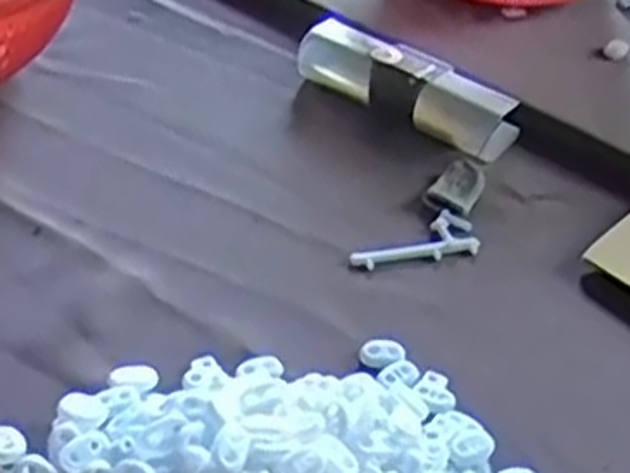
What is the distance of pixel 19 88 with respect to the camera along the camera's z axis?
69.9 cm

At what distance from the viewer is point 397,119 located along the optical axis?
2.247ft

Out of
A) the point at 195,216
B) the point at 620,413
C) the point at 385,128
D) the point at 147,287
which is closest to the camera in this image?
the point at 620,413

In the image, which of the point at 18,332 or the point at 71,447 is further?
the point at 18,332

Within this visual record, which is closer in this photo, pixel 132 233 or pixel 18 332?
pixel 18 332

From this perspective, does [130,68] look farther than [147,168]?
Yes

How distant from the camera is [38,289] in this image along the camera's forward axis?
0.547m

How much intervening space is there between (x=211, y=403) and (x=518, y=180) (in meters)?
0.289

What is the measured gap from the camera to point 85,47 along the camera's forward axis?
74.6cm

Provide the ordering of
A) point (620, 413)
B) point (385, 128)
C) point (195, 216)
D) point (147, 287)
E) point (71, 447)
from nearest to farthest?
point (71, 447), point (620, 413), point (147, 287), point (195, 216), point (385, 128)

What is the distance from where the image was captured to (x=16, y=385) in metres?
0.494

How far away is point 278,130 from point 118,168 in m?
0.111

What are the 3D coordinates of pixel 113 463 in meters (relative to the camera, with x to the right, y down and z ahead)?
(-0.085, 0.096, 0.446)

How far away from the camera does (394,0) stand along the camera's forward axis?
0.807 m

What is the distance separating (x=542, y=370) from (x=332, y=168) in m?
0.207

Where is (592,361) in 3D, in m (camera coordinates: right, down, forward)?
(0.145, 0.066, 0.531)

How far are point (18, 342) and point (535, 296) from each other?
27.6cm

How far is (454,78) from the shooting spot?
68.1 centimetres

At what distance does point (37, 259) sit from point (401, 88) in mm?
263

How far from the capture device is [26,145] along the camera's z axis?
650 mm

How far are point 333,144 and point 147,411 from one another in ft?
0.867

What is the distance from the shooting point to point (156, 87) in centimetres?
71.6

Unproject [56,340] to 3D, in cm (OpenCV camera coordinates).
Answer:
(-12.6, 5.1, 51.6)
